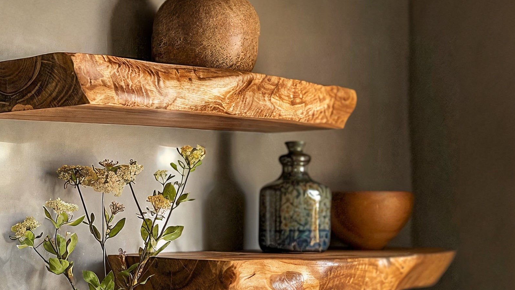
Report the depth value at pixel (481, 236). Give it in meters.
2.21
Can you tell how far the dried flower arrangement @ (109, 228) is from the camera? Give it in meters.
1.73
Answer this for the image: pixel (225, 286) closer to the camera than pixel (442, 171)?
yes
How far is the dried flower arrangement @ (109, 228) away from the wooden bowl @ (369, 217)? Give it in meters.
0.52
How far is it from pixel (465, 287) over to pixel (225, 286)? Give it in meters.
0.75
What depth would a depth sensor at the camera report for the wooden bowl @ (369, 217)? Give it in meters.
2.03
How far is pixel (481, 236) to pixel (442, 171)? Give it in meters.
0.16
